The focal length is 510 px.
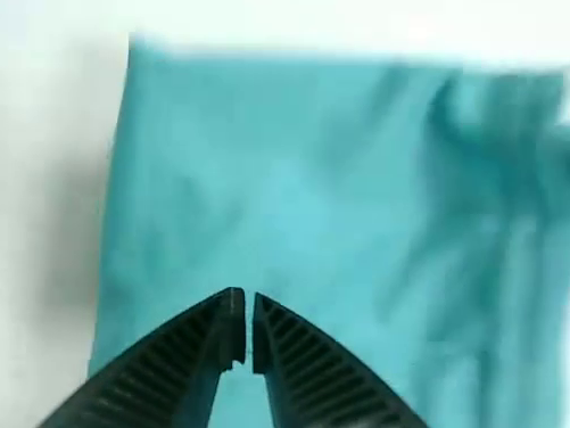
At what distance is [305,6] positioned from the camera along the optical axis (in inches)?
11.08

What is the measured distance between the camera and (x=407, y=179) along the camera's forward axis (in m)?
0.278

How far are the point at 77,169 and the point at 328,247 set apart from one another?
13.0 centimetres

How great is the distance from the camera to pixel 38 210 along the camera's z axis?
0.245 m

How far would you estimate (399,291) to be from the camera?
26.8cm

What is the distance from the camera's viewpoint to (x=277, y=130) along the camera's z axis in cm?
26.6

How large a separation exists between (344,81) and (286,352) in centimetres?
20.0

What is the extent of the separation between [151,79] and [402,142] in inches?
5.28

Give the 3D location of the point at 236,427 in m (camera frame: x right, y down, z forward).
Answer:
(-0.023, 0.100, 0.238)

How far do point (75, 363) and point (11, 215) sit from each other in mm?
76

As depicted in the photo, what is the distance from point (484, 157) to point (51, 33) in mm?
231

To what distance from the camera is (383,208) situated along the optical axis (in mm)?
273

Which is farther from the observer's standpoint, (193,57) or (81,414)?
(193,57)

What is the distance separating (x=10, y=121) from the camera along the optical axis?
9.74 inches

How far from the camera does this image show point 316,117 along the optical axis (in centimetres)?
27.1

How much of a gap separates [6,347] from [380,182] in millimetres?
200

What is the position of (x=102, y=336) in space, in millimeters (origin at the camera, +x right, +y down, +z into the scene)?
(-83, 56, 232)

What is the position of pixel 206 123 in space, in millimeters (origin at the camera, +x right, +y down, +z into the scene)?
(-39, -45, 257)

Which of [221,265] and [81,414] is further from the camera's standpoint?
[221,265]

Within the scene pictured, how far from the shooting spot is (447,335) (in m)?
0.269
